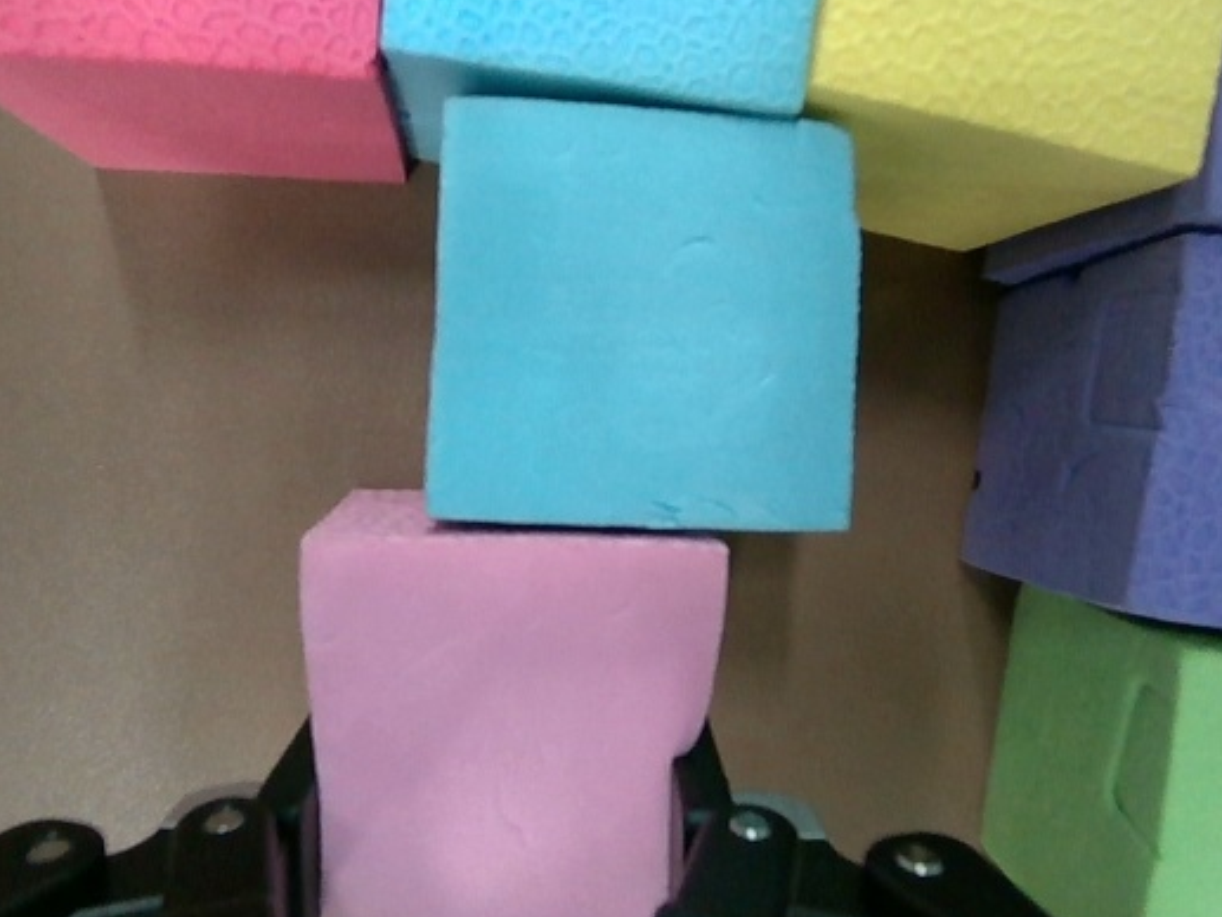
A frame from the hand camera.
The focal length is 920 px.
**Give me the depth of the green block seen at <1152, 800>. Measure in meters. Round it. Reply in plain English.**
The z-distance from the camera to the green block seen at <1152, 800> is 0.14 meters.

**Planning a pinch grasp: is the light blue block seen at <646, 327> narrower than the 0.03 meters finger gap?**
No.

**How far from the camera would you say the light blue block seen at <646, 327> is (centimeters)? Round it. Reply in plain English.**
The range from the camera to the light blue block seen at <646, 327> is 13 centimeters.

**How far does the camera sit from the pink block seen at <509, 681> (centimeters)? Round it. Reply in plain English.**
Looking through the camera, the pink block seen at <509, 681> is about 13 centimeters away.

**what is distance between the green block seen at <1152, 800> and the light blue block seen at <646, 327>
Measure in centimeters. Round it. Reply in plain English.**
A string stretched from the green block seen at <1152, 800> to the light blue block seen at <646, 327> would measure 11 centimeters.

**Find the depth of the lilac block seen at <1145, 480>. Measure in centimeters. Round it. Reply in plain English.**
The distance between the lens and the lilac block seen at <1145, 480> is 14 centimeters.

